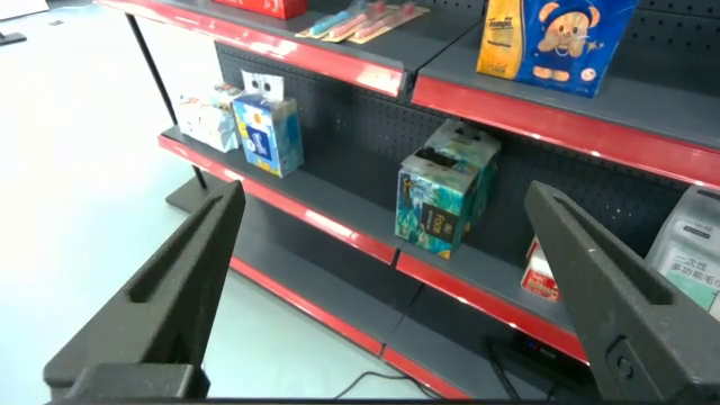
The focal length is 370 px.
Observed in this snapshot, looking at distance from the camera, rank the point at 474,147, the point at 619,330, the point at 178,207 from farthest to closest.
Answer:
the point at 178,207, the point at 474,147, the point at 619,330

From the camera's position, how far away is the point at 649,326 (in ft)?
0.238

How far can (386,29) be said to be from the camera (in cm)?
64.2

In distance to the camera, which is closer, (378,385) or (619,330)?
(619,330)

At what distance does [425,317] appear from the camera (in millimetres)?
1057

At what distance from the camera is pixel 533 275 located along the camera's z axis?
691mm

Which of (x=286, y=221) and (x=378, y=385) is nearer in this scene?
(x=378, y=385)

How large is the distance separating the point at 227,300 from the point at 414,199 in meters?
0.809

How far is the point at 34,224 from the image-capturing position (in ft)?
4.940

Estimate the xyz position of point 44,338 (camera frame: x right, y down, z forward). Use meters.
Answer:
(-0.979, 0.406, 1.156)

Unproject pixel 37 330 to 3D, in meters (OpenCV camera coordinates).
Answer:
(-1.016, 0.387, 1.175)

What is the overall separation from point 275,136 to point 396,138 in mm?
310

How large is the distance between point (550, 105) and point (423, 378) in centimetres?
77.0

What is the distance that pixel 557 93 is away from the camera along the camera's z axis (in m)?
0.478

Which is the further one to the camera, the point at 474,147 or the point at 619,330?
the point at 474,147

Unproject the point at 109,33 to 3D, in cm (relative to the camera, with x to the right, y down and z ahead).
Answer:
(-197.0, -140.1, 292.9)

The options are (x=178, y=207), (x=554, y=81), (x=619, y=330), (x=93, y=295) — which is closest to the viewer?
(x=619, y=330)

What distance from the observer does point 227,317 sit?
1.180m

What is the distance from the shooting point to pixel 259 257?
121.6 cm

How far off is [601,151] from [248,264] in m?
1.023

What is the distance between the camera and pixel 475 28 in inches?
25.80

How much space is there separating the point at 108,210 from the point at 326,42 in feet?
4.641

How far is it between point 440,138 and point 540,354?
641mm
